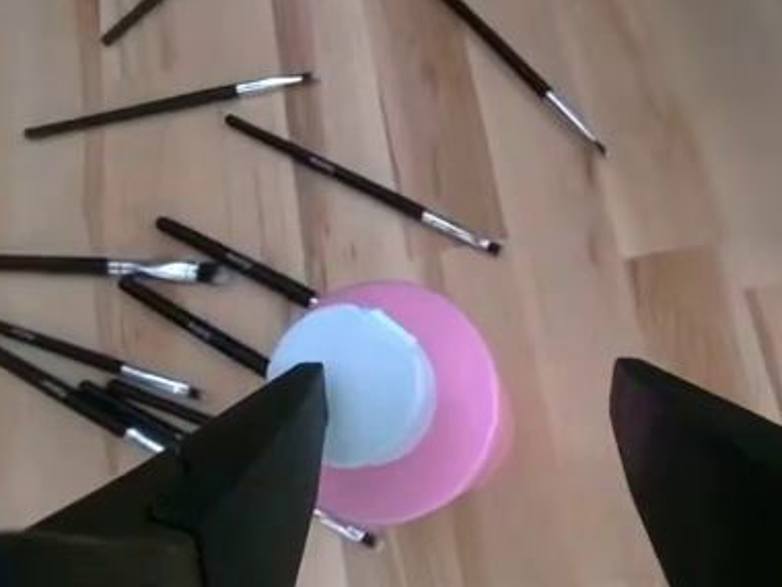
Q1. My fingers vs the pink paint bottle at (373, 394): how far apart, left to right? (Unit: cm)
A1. Left: 1.8cm

